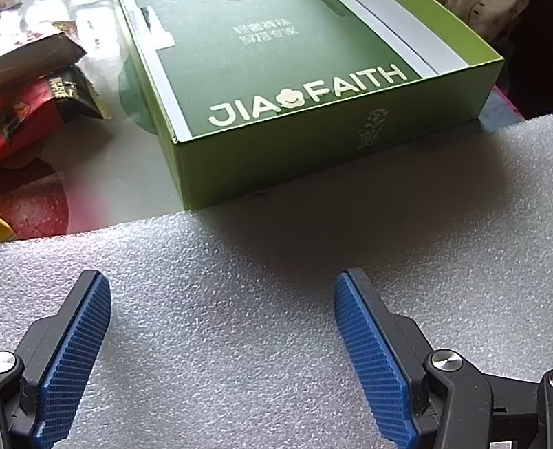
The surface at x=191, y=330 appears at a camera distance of 117 mm.
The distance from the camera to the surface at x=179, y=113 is 169 mm.
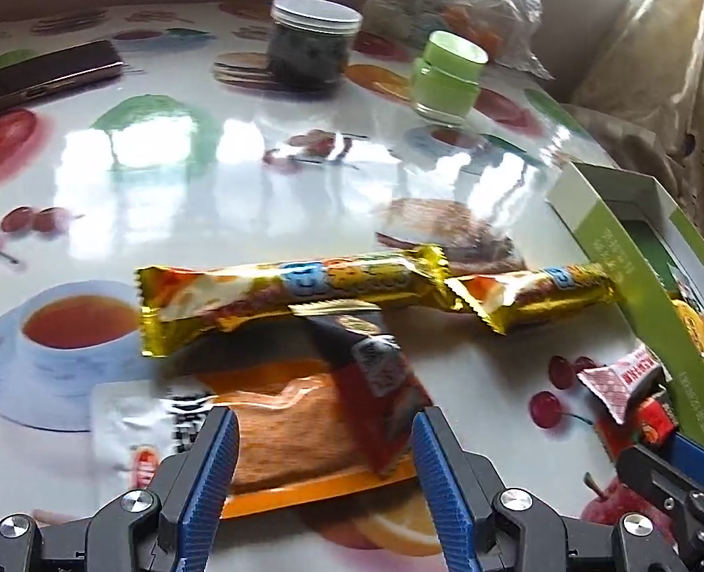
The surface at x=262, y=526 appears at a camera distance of 121 mm.
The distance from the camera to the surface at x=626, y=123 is 587 mm.
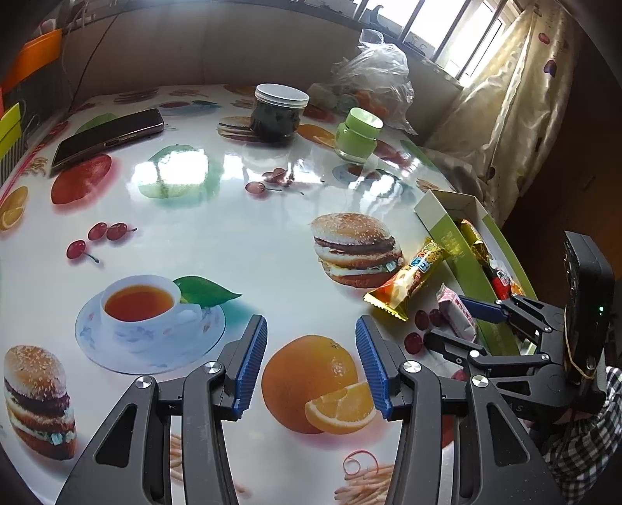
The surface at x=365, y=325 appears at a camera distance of 107 mm.
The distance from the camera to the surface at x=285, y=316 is 156 mm.
